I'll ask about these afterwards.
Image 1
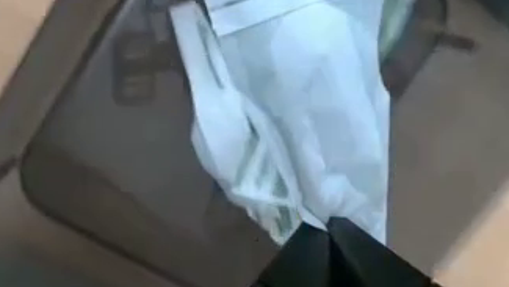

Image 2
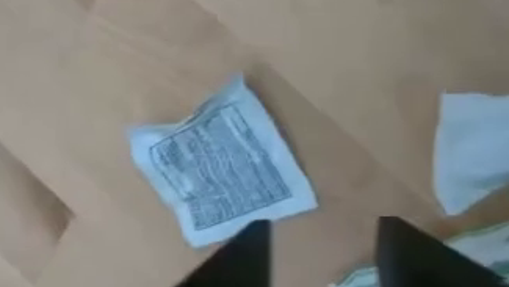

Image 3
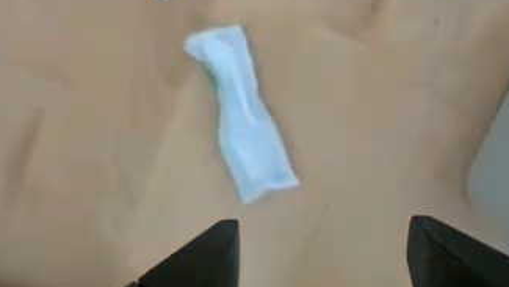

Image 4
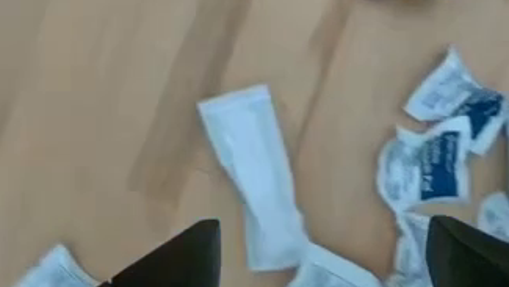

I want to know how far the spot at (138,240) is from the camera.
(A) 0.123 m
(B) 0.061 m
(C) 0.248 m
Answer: (C) 0.248 m
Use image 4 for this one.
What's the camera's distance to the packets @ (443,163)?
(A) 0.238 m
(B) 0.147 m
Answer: (A) 0.238 m
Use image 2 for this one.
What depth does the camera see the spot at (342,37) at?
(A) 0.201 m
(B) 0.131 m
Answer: (B) 0.131 m
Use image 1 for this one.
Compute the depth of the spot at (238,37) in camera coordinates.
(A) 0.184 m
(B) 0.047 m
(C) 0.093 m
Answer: (A) 0.184 m
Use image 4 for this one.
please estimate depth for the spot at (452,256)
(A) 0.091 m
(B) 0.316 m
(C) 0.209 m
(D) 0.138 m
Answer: (A) 0.091 m
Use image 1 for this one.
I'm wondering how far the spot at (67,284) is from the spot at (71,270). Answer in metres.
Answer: 0.007 m
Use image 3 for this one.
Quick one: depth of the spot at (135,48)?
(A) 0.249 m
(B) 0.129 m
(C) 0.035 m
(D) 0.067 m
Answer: (A) 0.249 m
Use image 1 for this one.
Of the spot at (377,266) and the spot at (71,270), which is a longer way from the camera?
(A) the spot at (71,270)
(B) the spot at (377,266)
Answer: (A) the spot at (71,270)
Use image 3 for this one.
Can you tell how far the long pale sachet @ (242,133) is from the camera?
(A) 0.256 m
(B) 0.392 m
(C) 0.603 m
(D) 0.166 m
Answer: (A) 0.256 m
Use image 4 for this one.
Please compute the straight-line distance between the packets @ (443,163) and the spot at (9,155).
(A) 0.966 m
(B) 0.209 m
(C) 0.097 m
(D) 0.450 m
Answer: (B) 0.209 m
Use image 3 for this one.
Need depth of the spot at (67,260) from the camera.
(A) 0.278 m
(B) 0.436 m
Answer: (A) 0.278 m
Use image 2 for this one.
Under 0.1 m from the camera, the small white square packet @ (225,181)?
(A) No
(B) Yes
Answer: (A) No
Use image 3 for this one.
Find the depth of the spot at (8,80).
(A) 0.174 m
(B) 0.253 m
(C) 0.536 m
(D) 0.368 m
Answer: (B) 0.253 m
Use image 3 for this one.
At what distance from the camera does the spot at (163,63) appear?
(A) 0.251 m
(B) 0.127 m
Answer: (A) 0.251 m
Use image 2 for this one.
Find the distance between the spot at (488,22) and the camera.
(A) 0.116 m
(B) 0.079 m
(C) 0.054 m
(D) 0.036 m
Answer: (A) 0.116 m
